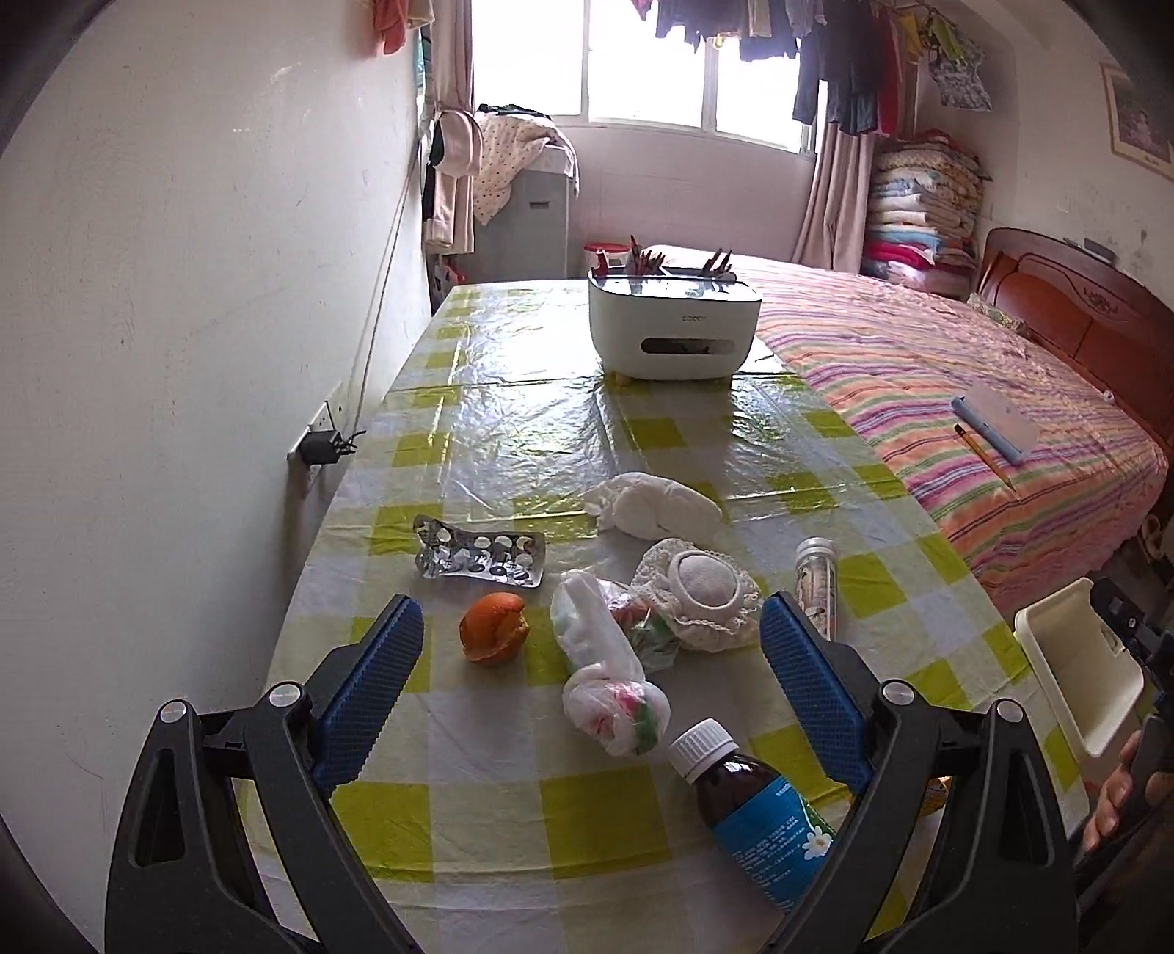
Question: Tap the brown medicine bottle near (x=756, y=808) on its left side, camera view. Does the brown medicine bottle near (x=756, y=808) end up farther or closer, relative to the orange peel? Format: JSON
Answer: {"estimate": "farther"}

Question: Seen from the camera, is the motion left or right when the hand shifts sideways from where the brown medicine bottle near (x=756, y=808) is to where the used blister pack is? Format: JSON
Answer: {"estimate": "left"}

